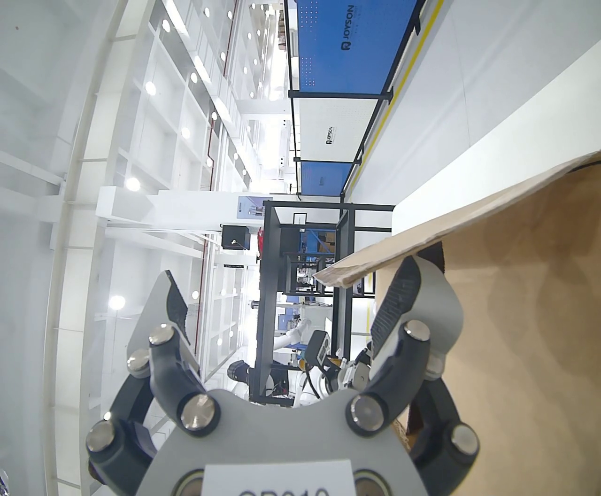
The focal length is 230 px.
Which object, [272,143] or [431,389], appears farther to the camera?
[272,143]

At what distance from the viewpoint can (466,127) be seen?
1263 mm

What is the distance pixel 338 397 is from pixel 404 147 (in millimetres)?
2541

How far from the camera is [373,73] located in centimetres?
228.3

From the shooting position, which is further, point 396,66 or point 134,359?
point 396,66

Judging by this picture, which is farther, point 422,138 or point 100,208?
point 100,208

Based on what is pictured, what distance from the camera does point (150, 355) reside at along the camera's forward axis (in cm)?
7.3

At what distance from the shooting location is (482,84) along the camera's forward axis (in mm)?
1129

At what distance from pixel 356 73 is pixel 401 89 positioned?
493mm

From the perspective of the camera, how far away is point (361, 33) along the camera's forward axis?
1.865 m

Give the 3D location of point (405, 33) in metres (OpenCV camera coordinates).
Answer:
(0.989, -1.942, 1.852)

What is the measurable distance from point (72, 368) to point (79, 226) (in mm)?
1839

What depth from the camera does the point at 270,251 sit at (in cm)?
92.2

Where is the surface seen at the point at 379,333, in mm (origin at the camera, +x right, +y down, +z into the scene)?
(32, 33, 87)

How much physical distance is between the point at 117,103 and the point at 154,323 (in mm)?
4093

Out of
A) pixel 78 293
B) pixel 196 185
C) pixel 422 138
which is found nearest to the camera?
pixel 422 138

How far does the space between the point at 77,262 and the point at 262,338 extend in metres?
3.475

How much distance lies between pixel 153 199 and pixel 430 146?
3.888m

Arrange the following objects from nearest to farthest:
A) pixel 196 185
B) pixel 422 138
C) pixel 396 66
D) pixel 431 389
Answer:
pixel 431 389 → pixel 422 138 → pixel 396 66 → pixel 196 185

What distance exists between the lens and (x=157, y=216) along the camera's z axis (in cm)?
363.5

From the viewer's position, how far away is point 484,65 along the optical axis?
1.104 metres

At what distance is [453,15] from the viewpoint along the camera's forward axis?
1344 millimetres

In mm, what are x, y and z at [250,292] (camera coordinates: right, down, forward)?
(-1202, 1182, 6033)
